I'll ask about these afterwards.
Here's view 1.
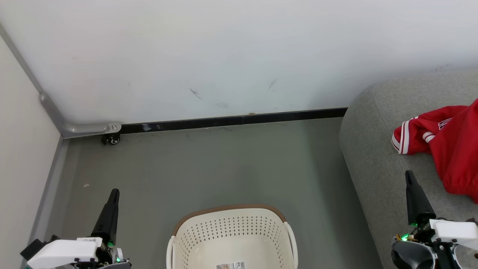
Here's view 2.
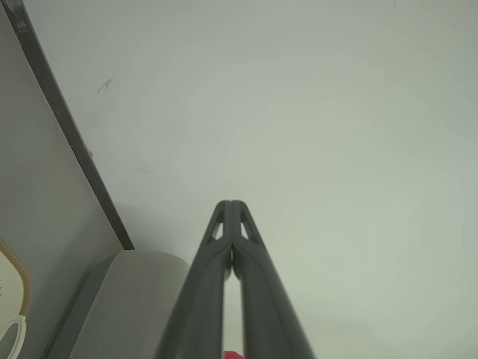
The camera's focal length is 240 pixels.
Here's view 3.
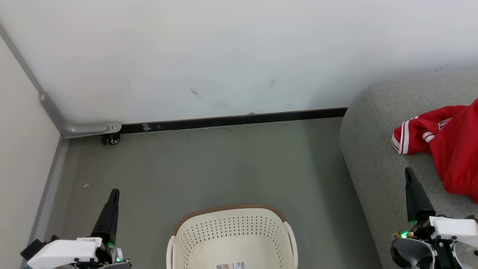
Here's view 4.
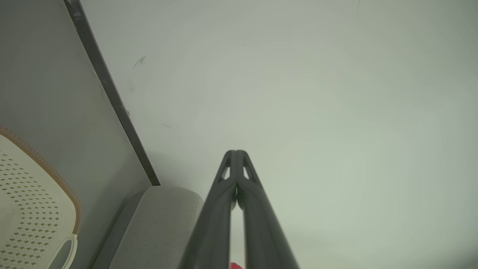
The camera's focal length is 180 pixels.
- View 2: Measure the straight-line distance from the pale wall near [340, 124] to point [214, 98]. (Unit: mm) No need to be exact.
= 333
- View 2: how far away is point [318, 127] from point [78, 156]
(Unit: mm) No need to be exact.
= 706
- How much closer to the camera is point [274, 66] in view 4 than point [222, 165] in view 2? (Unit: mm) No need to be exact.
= 123
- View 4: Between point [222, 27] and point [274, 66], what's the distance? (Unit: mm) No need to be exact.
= 207
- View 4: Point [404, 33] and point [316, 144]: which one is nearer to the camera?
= point [404, 33]
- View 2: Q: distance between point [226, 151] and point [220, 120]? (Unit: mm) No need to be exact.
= 93
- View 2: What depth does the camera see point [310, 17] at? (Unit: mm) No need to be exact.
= 557
